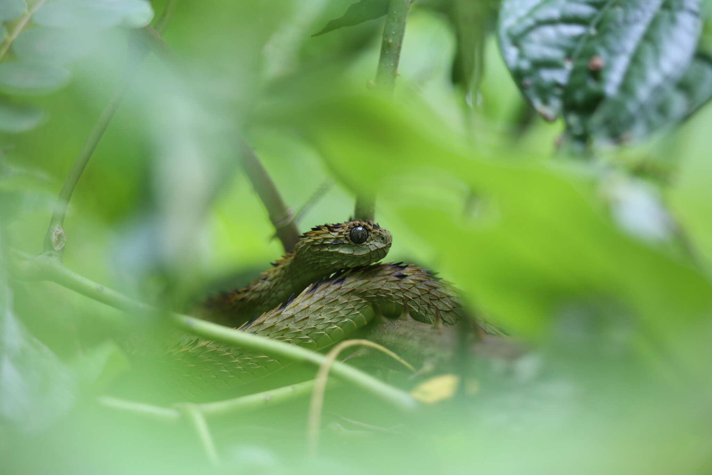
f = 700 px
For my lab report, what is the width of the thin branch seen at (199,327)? 0.3cm
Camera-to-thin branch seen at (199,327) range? 16.3cm
